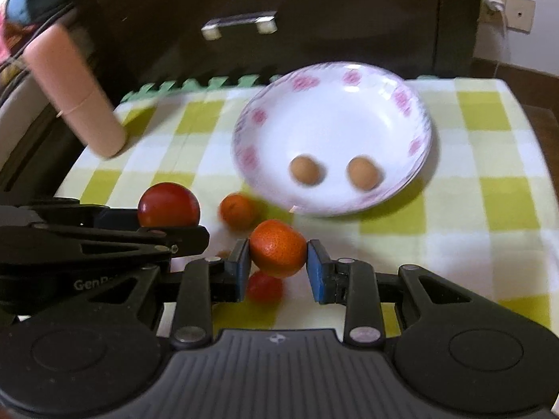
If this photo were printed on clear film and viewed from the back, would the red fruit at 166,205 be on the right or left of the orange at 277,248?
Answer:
Right
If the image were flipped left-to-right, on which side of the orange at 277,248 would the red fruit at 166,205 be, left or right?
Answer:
Right
